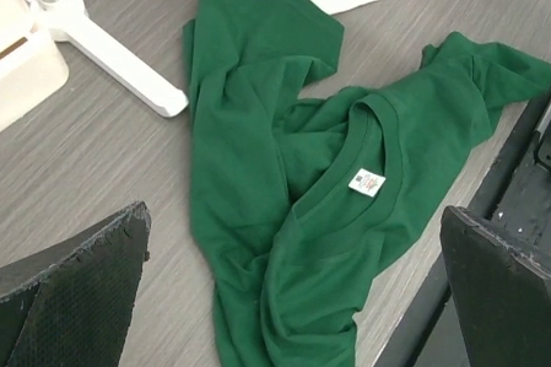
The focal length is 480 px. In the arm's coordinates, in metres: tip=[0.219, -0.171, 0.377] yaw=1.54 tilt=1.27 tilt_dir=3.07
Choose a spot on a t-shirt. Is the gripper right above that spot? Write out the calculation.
T-shirt: pixel (315, 192)
Going straight down, the gripper lands at: (254, 305)
Gap right in the picture ≈ 0.057 m
Gap up in the picture ≈ 0.110 m
Picture right, in the arm's axes = (cos(yaw), sin(yaw)) = (cos(1.54), sin(1.54)) = (0.031, 1.000)
Picture up, in the arm's axes = (-sin(yaw), cos(yaw)) = (-1.000, 0.031)
Move = gap right × picture right + gap up × picture up = 0.057 × (0.031, 1.000) + 0.110 × (-1.000, 0.031) = (-0.108, 0.060) m
New position = tip + move = (0.219, -0.171) + (-0.108, 0.060) = (0.111, -0.111) m
Length of the move = √((-0.108)² + 0.060²) = 0.124 m
Lined up (within 0.02 m)? 0.124 ≥ 0.02, so no
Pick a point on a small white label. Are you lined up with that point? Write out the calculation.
Small white label: pixel (367, 183)
Going straight down, the gripper lands at: (254, 305)
Gap right in the picture ≈ 0.111 m
Gap up in the picture ≈ 0.122 m
Picture right, in the arm's axes = (cos(yaw), sin(yaw)) = (cos(1.54), sin(1.54)) = (0.031, 1.000)
Picture up, in the arm's axes = (-sin(yaw), cos(yaw)) = (-1.000, 0.031)
Move = gap right × picture right + gap up × picture up = 0.111 × (0.031, 1.000) + 0.122 × (-1.000, 0.031) = (-0.119, 0.115) m
New position = tip + move = (0.219, -0.171) + (-0.119, 0.115) = (0.100, -0.056) m
Length of the move = √((-0.119)² + 0.115²) = 0.165 m
Lined up (within 0.02 m)? 0.165 ≥ 0.02, so no
